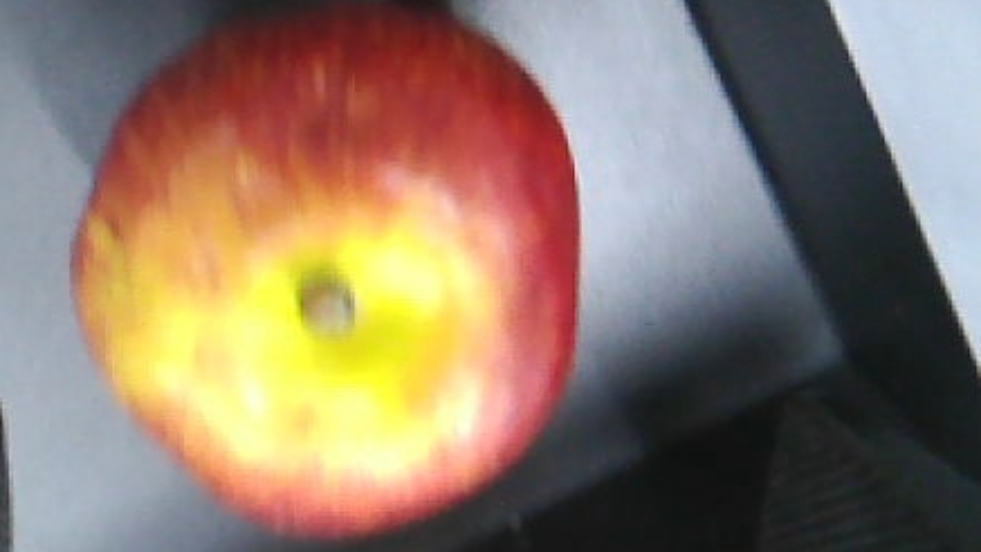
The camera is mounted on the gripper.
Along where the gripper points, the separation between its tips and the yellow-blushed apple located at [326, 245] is 1.9 centimetres.
